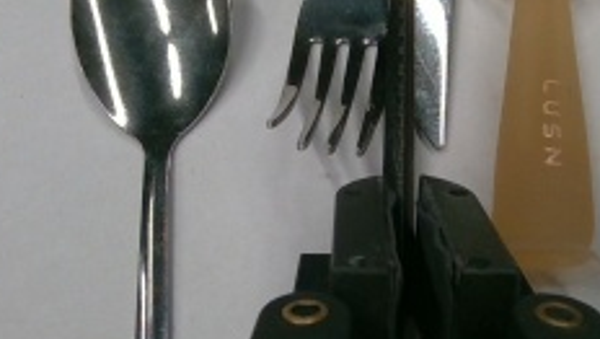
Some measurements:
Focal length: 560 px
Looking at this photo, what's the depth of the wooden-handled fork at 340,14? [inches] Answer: 5.2
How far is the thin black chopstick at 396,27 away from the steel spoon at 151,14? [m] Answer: 0.055
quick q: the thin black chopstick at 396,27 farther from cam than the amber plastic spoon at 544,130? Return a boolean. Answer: true
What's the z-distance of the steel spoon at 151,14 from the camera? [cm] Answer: 12.6
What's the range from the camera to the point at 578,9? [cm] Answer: 12.9
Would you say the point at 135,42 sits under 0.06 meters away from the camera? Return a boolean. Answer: false
